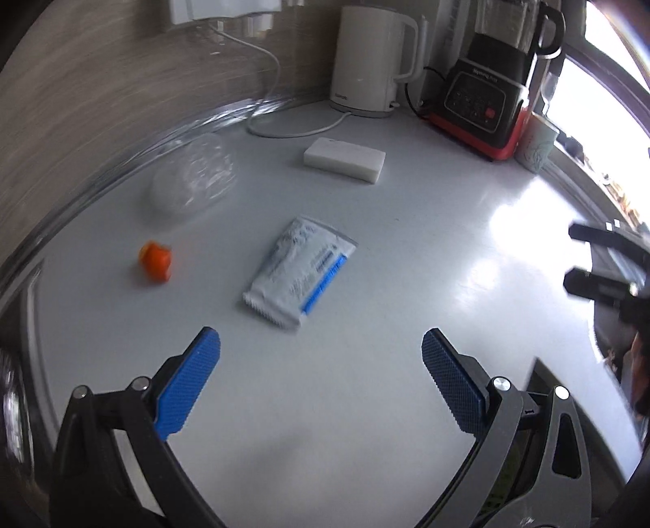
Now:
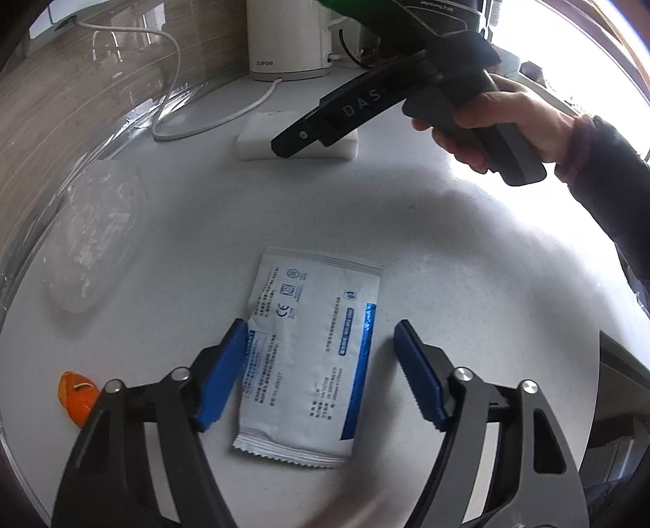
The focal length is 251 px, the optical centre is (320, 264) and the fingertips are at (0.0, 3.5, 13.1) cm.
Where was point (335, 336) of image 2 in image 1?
[318, 261]
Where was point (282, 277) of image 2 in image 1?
[302, 227]
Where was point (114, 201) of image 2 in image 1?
[220, 162]
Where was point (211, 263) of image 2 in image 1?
[267, 213]
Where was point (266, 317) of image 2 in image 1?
[287, 241]
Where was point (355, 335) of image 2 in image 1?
[328, 264]
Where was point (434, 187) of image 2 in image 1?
[419, 212]
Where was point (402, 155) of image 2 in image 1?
[408, 189]
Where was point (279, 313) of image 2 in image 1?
[294, 241]
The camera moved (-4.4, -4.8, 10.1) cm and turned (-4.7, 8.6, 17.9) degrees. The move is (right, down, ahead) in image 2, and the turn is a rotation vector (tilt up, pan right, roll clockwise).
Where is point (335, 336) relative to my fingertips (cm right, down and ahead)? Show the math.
Match in image 1: (318, 261)
Lens distortion: small
Corrected for the turn = (318, 261) rotated by (4.7, -8.6, -17.9) degrees = (276, 247)
Disparity in y = 247 - 336 = -89 px
Pixels from centre = 247 - 264 = -17 px
Depth = (focal length * move down - pixels from centre * move ahead) / disparity = (251 * (-4.8) - (-17) * 10.1) / (-89) = (-1204.8 - (-171.7)) / (-89) = -1033.1 / (-89) = 11.6 cm
Right of the camera = (x - centre x) * depth / focal length = (335 - 320) * 11.6 / 251 = 0.7 cm
Down from the camera = (y - centre y) * depth / focal length = (336 - 264) * 11.6 / 251 = 3.3 cm
Offset = (right, down, depth) - fingertips = (0.7, 3.3, 11.6) - (0.0, 3.5, 13.1) = (0.7, -0.2, -1.5) cm
Between the fingers? yes
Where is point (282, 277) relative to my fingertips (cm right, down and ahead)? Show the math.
Match in image 1: (302, 227)
Lens distortion: small
Corrected for the turn = (302, 227) rotated by (4.7, -8.6, -17.9) degrees = (249, 218)
Disparity in y = 218 - 277 = -59 px
Pixels from centre = 218 - 264 = -46 px
Depth = (focal length * move down - pixels from centre * move ahead) / disparity = (251 * (-4.8) - (-46) * 10.1) / (-59) = (-1204.8 - (-464.6)) / (-59) = -740.2 / (-59) = 12.5 cm
Right of the camera = (x - centre x) * depth / focal length = (282 - 320) * 12.5 / 251 = -1.9 cm
Down from the camera = (y - centre y) * depth / focal length = (277 - 264) * 12.5 / 251 = 0.6 cm
Offset = (right, down, depth) - fingertips = (-1.9, 0.6, 12.5) - (0.0, 3.5, 13.1) = (-1.9, -2.9, -0.6) cm
Between the fingers? no
